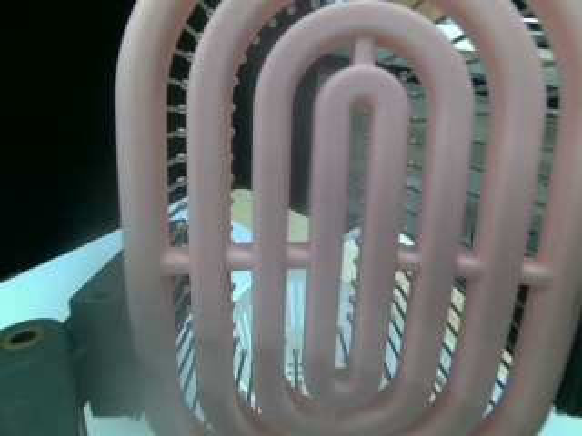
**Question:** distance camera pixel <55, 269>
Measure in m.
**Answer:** 0.474

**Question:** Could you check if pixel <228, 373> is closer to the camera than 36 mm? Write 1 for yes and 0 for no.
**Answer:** 0

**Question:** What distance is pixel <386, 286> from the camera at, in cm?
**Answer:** 6.3

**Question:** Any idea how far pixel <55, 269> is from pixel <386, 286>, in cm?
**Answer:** 50.9

